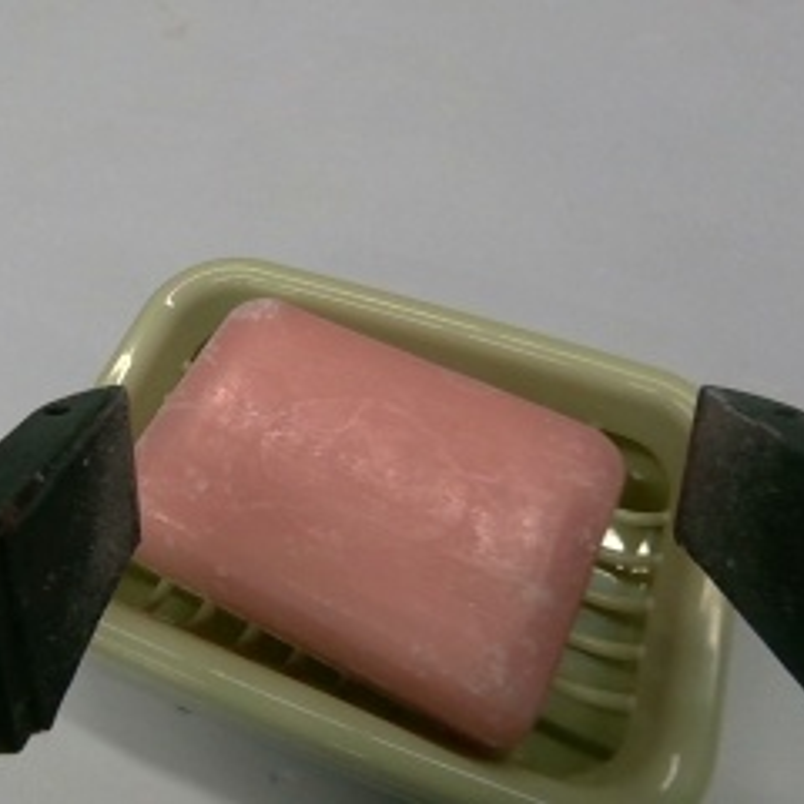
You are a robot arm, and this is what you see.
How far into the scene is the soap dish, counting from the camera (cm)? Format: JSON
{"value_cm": 11.4}
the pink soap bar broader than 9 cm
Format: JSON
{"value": false}
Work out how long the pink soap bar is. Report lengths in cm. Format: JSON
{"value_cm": 7.4}
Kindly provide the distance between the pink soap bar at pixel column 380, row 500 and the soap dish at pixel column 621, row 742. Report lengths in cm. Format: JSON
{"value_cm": 5.4}
